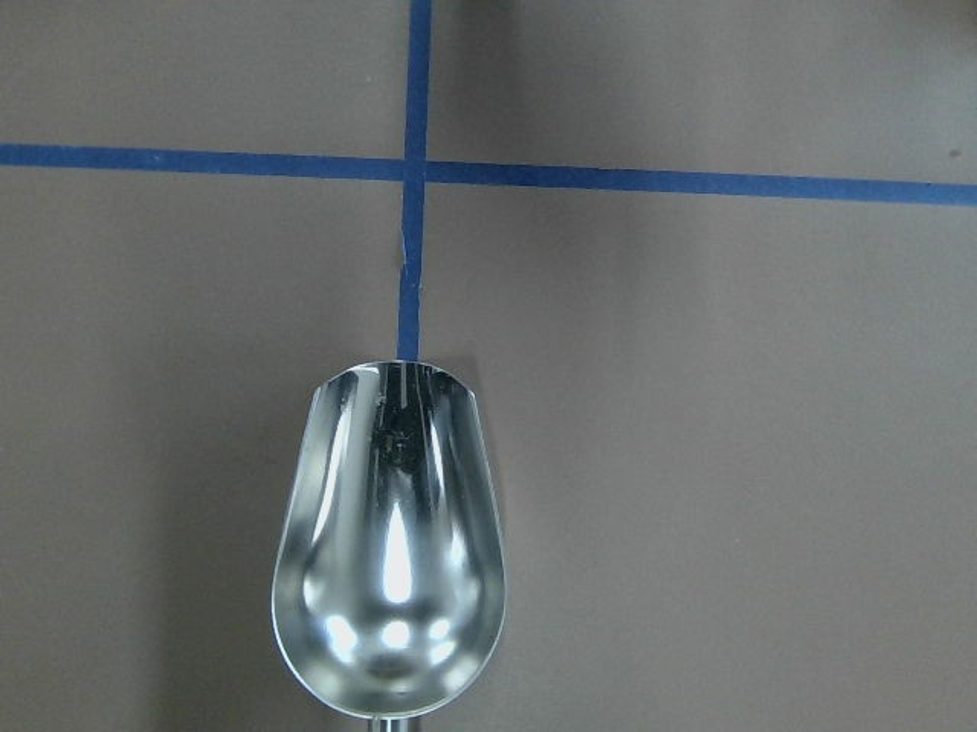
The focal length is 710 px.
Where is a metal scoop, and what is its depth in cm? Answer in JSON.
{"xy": [388, 587], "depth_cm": 30.1}
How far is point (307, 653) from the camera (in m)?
0.297
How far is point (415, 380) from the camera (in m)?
0.320
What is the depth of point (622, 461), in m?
0.334
